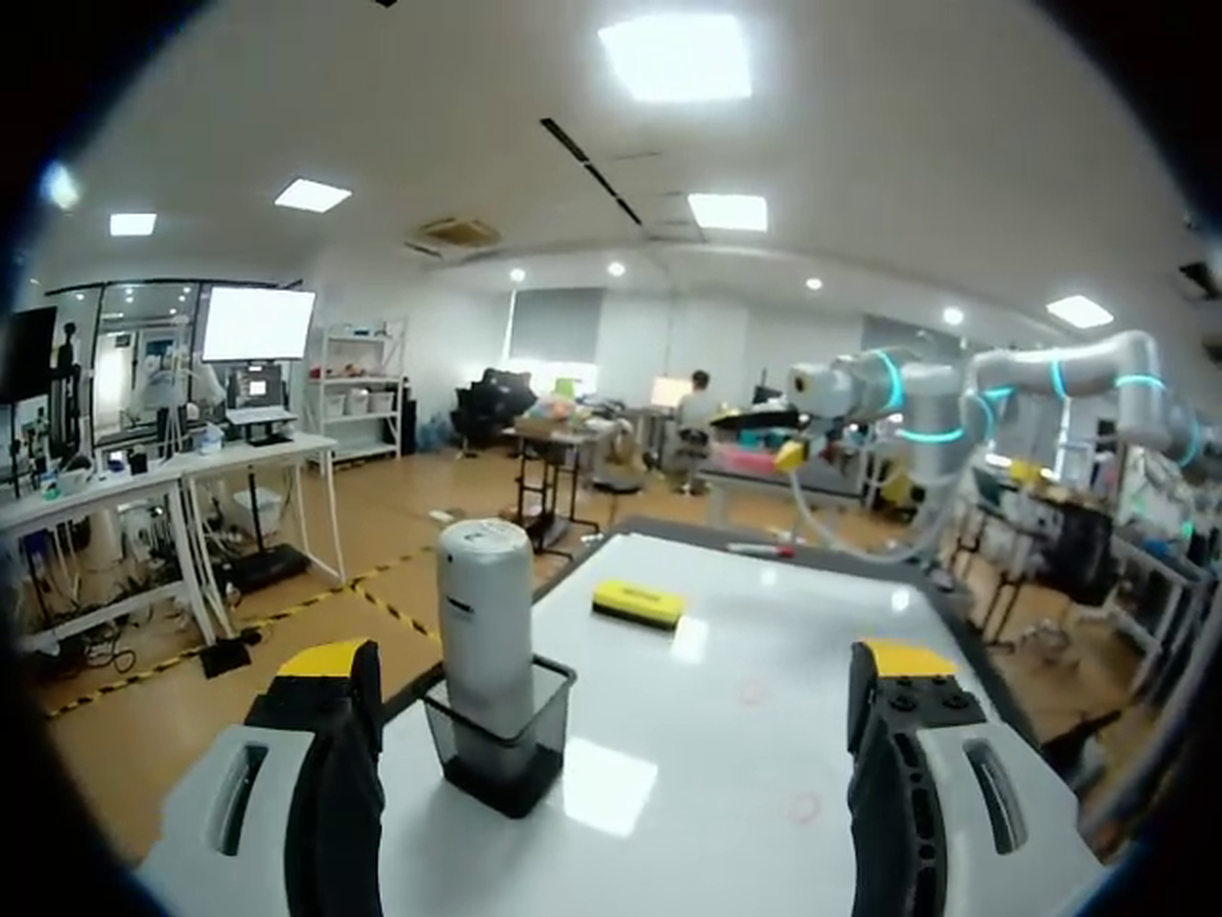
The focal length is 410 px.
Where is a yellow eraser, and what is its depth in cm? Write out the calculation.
Pixel: (636, 604)
Endpoints: (595, 592), (682, 616)
Size in the image = √((682 - 595)² + (616 - 592)²) = 90 px
Real size ≈ 10.9 cm
Distance from the camera = focal length · real size / size in the image = 410 · 10.9 / 90 = 49.7 cm
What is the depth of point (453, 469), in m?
4.25
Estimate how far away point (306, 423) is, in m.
3.49
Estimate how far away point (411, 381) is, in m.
4.76
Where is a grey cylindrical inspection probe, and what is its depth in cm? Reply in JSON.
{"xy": [485, 621], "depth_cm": 17.8}
